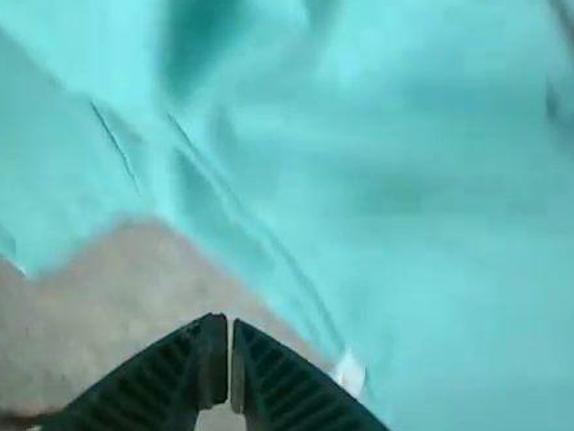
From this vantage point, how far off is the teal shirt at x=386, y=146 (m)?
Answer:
0.166
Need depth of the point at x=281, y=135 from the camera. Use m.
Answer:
0.165
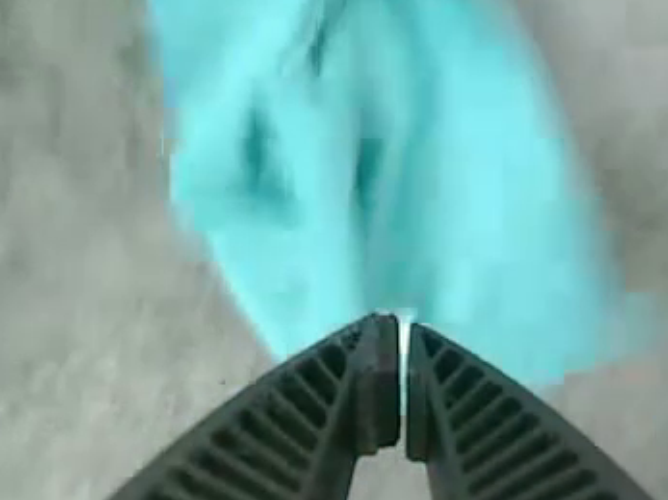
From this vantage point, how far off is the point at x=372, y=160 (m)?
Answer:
0.274
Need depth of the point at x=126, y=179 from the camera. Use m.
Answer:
0.286
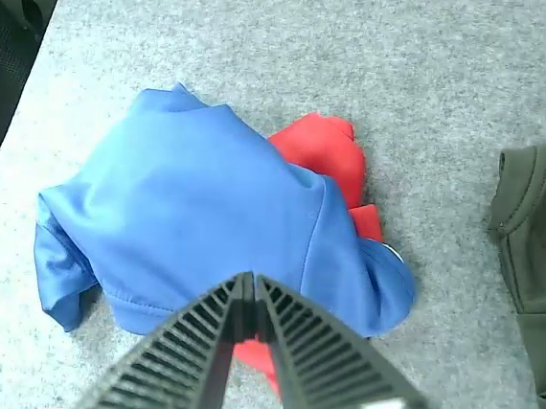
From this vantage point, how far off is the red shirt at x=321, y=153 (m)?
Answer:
0.303
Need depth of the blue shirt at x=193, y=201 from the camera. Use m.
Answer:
0.268
